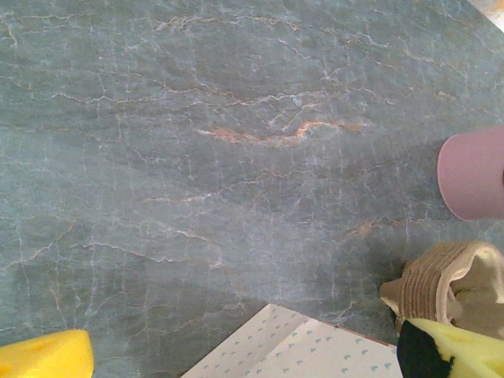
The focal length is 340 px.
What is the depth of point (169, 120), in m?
0.25
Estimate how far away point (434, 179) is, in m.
0.39
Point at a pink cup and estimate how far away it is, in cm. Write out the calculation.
Location: (473, 159)
Edges: (479, 130), (479, 218)
Span in pixels = 218 - 130 = 88 px
Real span ≈ 9.7 cm
Distance = focal length × real span / span in pixels = 340 × 9.7 / 88 = 37.5 cm
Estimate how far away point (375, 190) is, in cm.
34.5
